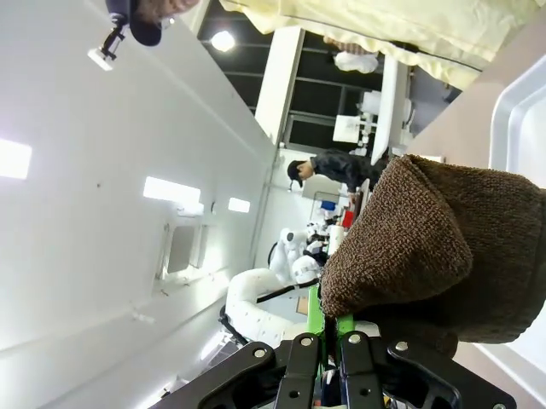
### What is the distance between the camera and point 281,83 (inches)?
254.3 in

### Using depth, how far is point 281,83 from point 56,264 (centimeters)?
599.6 cm

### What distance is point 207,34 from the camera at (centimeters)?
647.8 cm

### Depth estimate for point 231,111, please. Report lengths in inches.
159.6 in

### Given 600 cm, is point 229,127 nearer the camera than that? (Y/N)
Y

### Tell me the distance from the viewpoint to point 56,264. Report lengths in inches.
65.4 in

